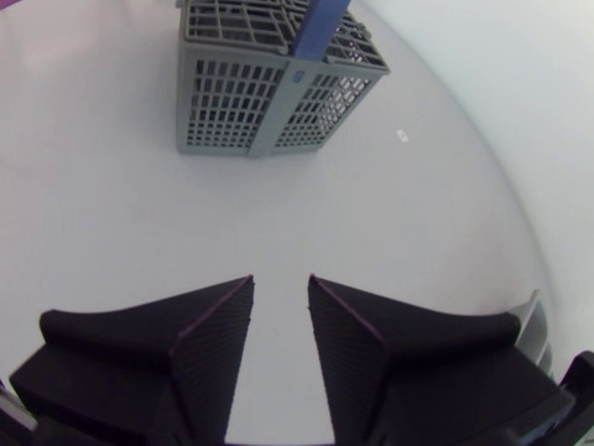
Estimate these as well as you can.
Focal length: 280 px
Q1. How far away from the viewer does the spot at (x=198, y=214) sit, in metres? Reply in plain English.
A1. The spot at (x=198, y=214) sits 0.213 metres from the camera.

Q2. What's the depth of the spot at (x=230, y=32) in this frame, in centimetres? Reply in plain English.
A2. The range from the camera to the spot at (x=230, y=32) is 13.9 centimetres.

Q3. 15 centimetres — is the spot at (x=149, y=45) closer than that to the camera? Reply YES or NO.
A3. NO

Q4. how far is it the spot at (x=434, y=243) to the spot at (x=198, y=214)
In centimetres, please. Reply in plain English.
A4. The direct distance between the spot at (x=434, y=243) and the spot at (x=198, y=214) works out to 25.8 centimetres.

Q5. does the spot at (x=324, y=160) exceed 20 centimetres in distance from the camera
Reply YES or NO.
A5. YES

